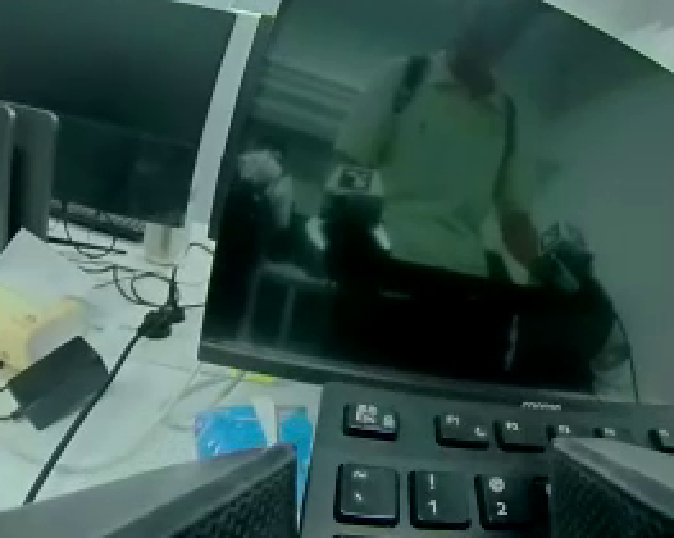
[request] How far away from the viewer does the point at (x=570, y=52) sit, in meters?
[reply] About 0.255 meters
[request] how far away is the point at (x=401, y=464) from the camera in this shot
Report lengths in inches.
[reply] About 3.9 inches
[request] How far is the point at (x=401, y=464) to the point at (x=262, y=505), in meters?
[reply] About 0.041 meters
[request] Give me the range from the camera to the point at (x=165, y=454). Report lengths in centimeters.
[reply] About 32.6 centimeters
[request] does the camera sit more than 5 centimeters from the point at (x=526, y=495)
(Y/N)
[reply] Y
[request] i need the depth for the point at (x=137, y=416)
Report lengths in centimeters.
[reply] About 36.1 centimeters
